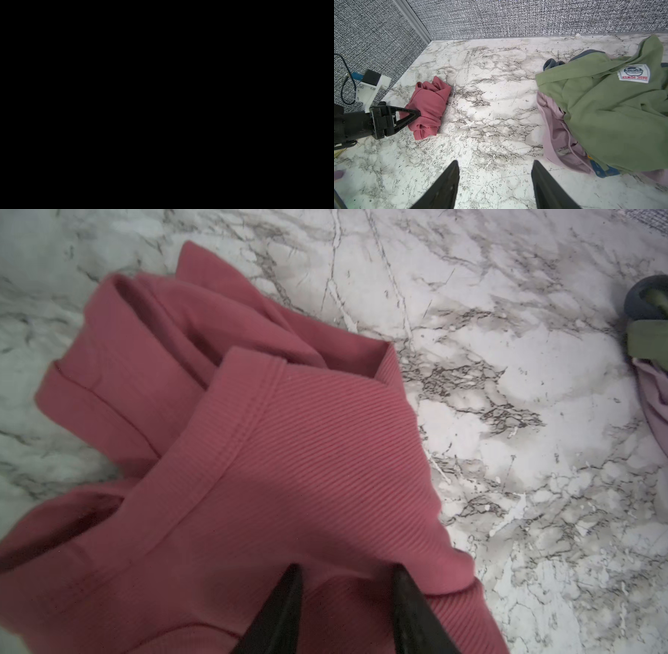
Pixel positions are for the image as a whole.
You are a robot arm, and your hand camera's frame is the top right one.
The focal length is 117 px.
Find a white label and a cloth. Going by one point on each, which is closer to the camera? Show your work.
White label: pixel (634, 73), depth ≈ 19.9 cm
Cloth: pixel (429, 106), depth ≈ 36.2 cm
Comparison: 19.9 < 36.2
Closer: white label
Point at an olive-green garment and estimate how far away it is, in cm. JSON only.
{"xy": [614, 112], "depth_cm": 17.2}
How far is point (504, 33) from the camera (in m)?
0.549
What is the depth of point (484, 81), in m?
0.428
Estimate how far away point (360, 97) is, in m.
0.261
